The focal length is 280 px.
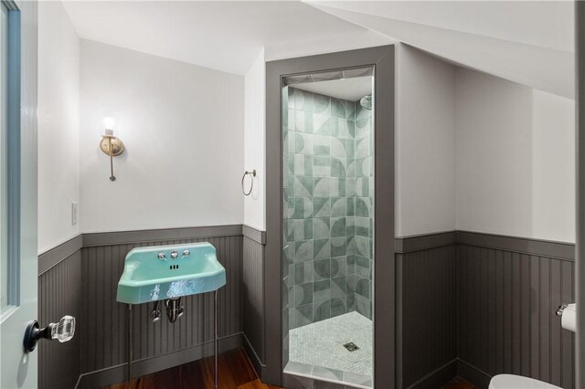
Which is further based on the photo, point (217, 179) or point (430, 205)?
point (217, 179)

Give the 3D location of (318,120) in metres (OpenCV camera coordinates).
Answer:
(0.25, -0.72, 2.70)

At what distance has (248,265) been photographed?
2.22m

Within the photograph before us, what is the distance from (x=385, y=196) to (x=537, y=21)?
1.11 m

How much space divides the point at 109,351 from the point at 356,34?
8.64 ft

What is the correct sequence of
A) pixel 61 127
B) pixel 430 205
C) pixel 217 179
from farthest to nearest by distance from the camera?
pixel 217 179
pixel 430 205
pixel 61 127

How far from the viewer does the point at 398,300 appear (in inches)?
66.2

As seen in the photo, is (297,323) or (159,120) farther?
(297,323)

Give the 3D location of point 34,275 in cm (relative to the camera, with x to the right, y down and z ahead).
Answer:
(-70, 22, 75)

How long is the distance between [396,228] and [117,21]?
2077 mm

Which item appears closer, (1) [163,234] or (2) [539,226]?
(2) [539,226]

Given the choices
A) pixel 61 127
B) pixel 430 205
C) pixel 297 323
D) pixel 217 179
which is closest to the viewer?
pixel 61 127

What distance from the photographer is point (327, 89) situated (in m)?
2.60

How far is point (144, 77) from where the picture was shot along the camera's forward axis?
2004mm

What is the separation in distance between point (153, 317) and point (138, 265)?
384 mm

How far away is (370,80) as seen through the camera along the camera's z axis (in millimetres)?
2395

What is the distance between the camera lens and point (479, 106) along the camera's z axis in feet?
6.27

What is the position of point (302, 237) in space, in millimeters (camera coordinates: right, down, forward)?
(93, 419, 2678)

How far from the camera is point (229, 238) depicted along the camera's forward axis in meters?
2.31

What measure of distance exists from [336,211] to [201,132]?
1.48 meters

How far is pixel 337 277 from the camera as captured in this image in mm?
2852

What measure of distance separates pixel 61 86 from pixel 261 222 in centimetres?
139

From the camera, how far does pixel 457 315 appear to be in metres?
2.01
